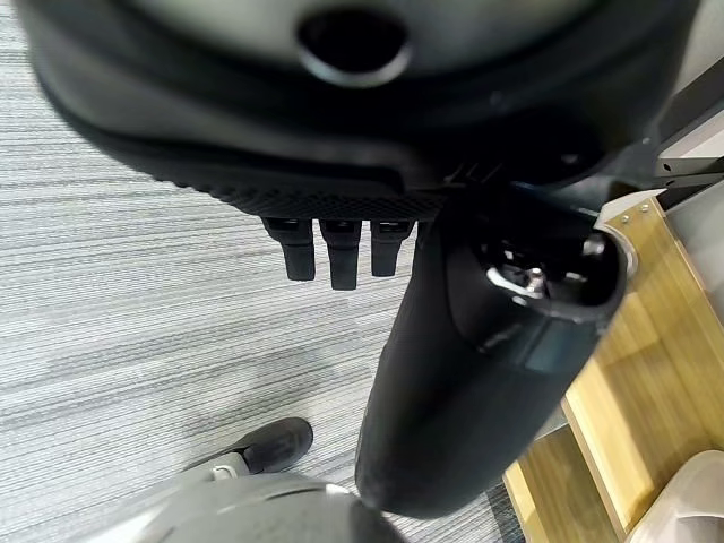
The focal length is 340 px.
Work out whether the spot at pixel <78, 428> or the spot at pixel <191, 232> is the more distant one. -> The spot at pixel <191, 232>
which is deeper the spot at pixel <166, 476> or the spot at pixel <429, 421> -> The spot at pixel <166, 476>
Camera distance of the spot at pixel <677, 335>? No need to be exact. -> 470 millimeters
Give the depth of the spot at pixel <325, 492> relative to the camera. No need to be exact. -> 164 millimeters
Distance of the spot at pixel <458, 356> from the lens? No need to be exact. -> 61 millimeters
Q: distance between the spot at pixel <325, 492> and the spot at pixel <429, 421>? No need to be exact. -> 123 millimeters
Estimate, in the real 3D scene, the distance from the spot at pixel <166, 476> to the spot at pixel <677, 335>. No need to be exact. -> 741 millimeters
